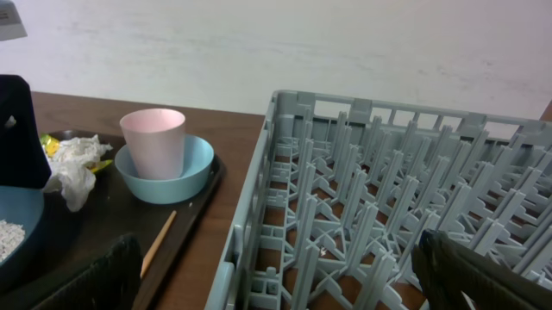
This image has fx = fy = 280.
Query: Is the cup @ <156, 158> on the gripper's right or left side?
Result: left
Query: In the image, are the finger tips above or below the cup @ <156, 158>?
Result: below
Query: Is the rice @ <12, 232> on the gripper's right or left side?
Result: left
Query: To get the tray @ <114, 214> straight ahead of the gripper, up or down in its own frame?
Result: down
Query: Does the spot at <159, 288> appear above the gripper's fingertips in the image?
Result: no
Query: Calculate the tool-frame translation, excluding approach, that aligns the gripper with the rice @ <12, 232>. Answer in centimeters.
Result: left: 26.3, down: 11.7
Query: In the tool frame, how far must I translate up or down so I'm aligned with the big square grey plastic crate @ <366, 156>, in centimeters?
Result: down: 12.9
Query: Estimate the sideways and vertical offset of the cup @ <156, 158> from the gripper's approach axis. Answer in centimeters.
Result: left: 14.0, down: 7.1
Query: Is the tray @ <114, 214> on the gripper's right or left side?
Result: left
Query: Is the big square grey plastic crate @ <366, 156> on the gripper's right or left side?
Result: right
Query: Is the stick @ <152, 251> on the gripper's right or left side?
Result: left
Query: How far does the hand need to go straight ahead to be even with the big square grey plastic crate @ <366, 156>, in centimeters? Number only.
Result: 35.8
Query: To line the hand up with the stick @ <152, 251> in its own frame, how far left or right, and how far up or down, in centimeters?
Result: left: 12.2, down: 13.3
